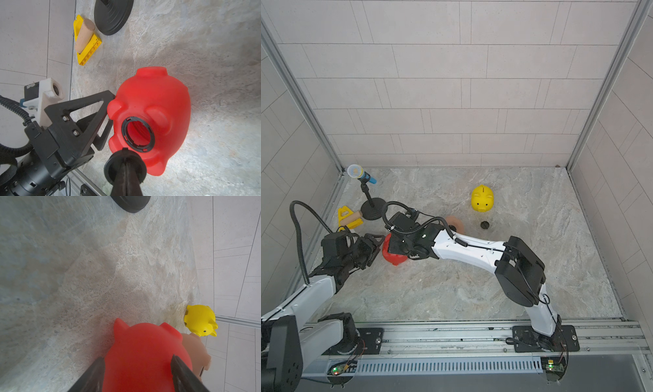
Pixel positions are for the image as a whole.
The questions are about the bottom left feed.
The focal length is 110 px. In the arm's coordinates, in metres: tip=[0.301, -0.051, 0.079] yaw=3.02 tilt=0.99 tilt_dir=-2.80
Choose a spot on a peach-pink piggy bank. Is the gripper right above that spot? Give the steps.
Peach-pink piggy bank: at (195, 347)
Spot straight below the gripper: (138, 359)
Error right in the image ≈ 0.204 m
Error up in the image ≈ -0.075 m (measured parallel to the ground, though from here the point appears above the landing spot)
Image right, in the arm's axes = (cos(yaw), sin(yaw)) = (cos(3.02), sin(3.02)) = (-0.993, 0.121)
Image up, in the arm's axes = (-sin(yaw), cos(yaw)) = (-0.121, -0.993)
Move = error right × image right + error up × image up = 0.204 × (-0.993, 0.121) + (-0.075) × (-0.121, -0.993) = (-0.193, 0.099) m
New position = tip + move = (0.301, -0.051) + (-0.193, 0.099) = (0.108, 0.048) m
Distance to move = √((-0.193)² + 0.099²) = 0.217 m
Lined up (within 0.02 m)? 0.217 ≥ 0.02, so no
